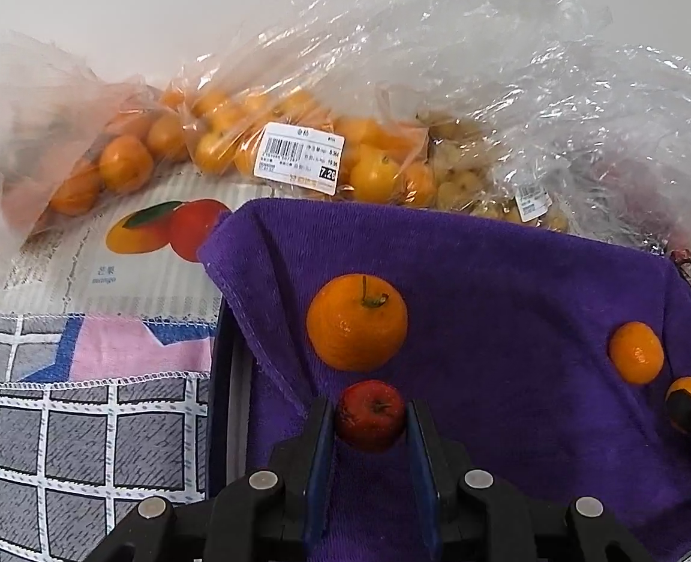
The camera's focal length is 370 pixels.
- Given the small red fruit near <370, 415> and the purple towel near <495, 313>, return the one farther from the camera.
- The purple towel.
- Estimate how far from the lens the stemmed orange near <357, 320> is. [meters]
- 0.143 m.
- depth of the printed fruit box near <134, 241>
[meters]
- 0.195 m.
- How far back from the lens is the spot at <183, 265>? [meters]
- 0.192 m.
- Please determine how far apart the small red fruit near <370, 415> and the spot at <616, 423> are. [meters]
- 0.170 m.
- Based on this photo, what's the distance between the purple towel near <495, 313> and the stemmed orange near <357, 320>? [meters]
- 0.096 m.
